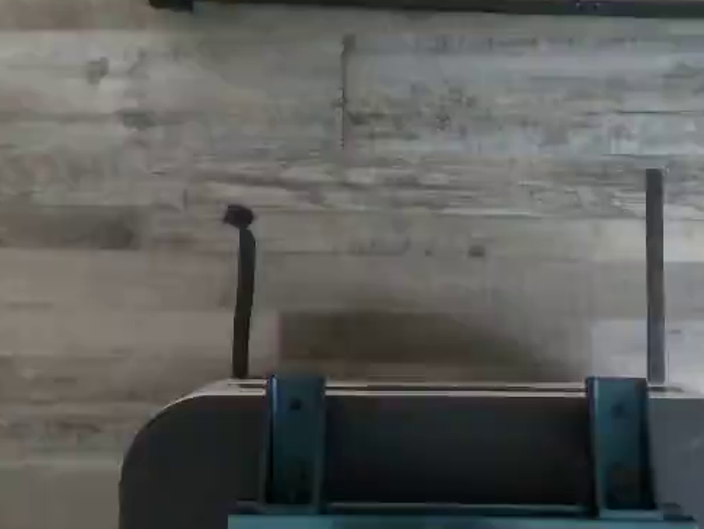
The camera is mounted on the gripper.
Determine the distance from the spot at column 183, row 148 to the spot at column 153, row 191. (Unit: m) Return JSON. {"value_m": 0.059}
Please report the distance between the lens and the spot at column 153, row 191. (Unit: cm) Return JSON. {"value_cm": 100.4}
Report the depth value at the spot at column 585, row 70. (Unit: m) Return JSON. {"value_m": 0.972}
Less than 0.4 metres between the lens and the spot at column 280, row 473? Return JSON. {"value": false}
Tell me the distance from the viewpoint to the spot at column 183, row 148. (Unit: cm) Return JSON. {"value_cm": 100.2}
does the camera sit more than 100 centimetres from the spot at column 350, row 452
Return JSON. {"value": false}
